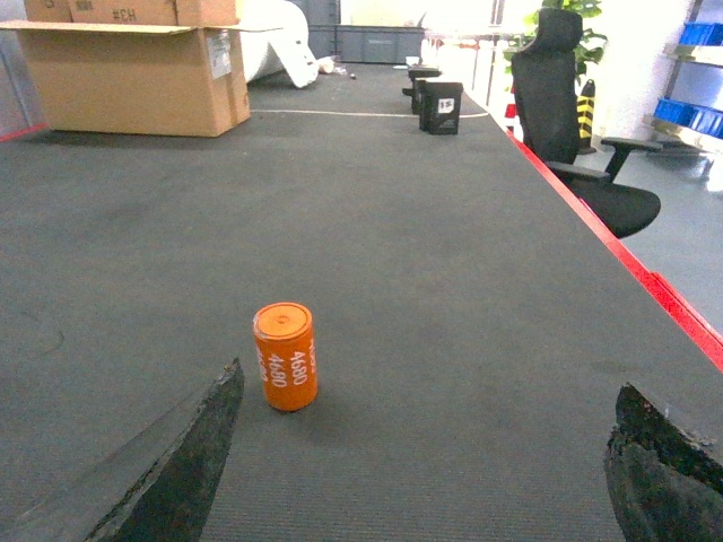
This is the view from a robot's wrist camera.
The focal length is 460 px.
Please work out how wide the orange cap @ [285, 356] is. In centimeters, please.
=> About 4.5cm.
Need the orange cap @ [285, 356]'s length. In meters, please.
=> About 0.090m.
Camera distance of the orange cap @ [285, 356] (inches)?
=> About 13.5in.
